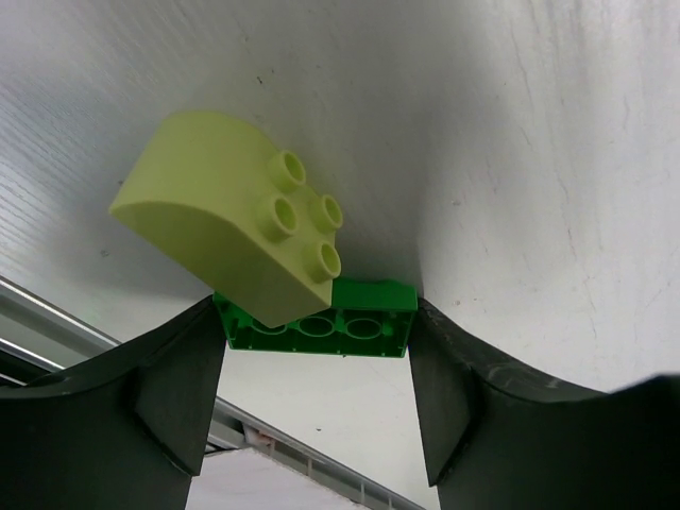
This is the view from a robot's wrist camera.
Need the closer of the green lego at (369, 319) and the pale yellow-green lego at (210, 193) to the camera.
The pale yellow-green lego.
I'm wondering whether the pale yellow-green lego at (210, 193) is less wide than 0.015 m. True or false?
False.
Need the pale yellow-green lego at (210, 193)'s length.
0.050 m.
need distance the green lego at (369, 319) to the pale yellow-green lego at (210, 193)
0.073 m.
